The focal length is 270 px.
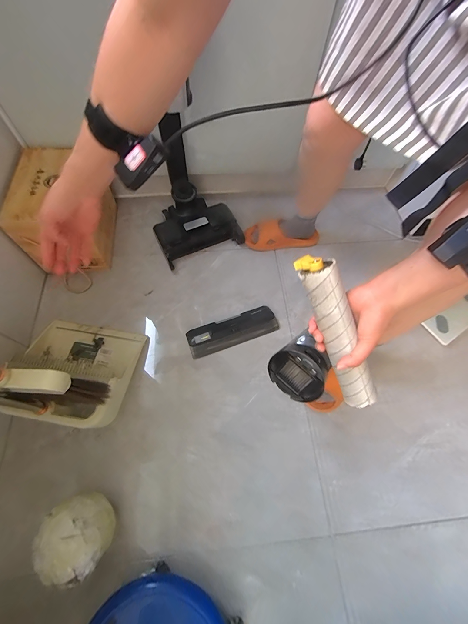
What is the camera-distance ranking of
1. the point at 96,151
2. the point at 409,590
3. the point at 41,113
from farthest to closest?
the point at 41,113, the point at 409,590, the point at 96,151

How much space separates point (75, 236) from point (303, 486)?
2.261ft

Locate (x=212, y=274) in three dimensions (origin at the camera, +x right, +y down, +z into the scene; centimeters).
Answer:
(-6.6, -11.4, 83.7)

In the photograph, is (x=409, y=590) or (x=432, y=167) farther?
(x=409, y=590)

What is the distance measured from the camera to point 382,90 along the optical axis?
396 mm

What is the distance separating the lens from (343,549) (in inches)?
25.84

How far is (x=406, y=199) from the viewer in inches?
15.96

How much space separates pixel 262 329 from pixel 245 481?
0.370m

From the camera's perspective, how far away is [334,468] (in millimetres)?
645

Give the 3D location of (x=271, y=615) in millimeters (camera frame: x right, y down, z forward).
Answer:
(81, 652, 586)

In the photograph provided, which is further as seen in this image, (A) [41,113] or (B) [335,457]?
(A) [41,113]

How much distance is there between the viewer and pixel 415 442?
66.0cm

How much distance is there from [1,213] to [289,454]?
0.885m

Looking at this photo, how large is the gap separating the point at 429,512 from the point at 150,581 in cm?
59.2

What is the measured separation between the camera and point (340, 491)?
623 mm

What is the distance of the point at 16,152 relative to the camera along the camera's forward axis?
728 mm

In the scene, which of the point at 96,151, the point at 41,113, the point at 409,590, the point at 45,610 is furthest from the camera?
the point at 41,113

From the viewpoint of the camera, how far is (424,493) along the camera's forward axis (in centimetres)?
60.4

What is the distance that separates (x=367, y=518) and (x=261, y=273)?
66.3 centimetres

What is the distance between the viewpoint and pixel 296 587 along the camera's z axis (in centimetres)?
61.9

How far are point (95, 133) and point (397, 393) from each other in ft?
2.761

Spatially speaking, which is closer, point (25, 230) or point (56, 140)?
point (25, 230)

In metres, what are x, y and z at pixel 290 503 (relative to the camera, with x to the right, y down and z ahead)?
(0.125, 0.422, 0.601)
